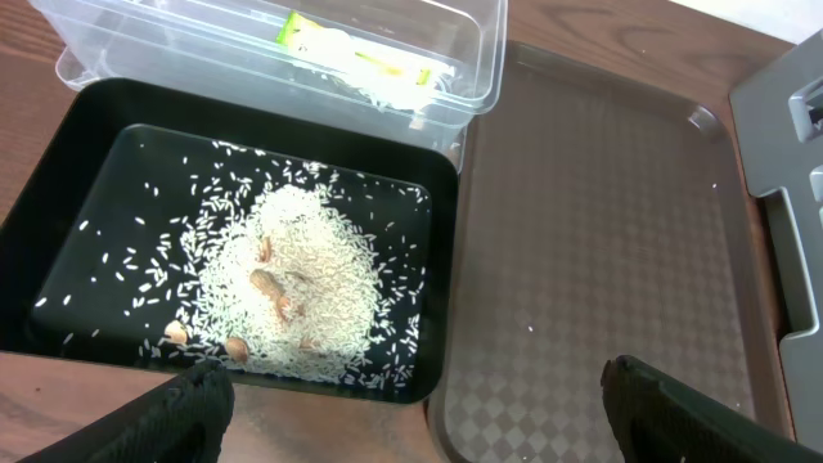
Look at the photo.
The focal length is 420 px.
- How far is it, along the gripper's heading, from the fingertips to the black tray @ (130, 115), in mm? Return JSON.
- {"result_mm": 246}
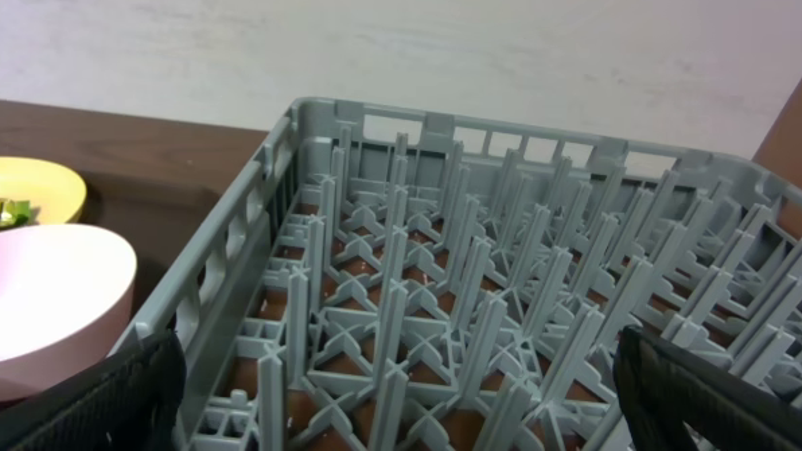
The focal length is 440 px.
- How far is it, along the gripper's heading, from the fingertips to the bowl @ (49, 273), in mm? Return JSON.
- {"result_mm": 174}
